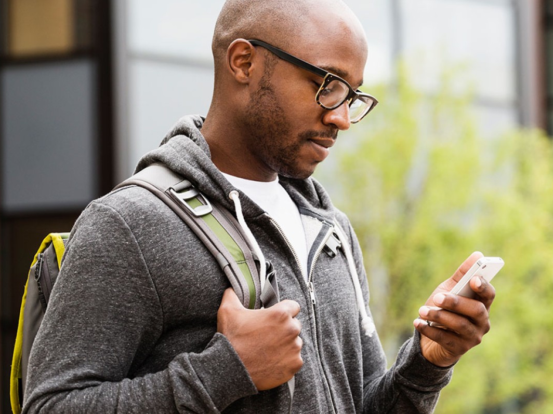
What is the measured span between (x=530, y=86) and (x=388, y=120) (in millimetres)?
4434

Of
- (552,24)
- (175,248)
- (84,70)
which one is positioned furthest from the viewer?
(552,24)

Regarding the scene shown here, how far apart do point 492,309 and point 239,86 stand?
37.4 feet

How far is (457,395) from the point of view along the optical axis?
12751 mm

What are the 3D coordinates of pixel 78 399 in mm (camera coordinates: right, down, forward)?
(-370, 360, 1947)

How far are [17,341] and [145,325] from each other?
0.37 m

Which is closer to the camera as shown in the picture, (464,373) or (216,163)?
(216,163)

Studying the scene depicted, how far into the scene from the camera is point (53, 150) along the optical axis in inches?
498

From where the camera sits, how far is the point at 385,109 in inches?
501

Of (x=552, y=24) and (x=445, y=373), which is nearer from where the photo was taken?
(x=445, y=373)

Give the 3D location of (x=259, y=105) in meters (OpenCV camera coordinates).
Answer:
(-0.04, -0.22, 2.25)

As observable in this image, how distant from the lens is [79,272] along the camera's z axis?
2020 millimetres

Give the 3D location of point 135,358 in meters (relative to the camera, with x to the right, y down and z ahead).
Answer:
(-0.29, 0.31, 2.11)

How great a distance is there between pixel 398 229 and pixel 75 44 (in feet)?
14.8

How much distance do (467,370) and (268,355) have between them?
11125 mm

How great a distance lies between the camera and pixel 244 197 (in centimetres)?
223

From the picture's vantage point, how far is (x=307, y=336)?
225cm

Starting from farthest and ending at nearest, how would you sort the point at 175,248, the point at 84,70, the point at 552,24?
1. the point at 552,24
2. the point at 84,70
3. the point at 175,248

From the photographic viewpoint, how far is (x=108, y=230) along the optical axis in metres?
2.05

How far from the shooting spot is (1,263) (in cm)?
1309

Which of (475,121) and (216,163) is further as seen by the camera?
(475,121)

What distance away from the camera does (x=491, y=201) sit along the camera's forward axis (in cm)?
1270

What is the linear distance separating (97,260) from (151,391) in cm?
28
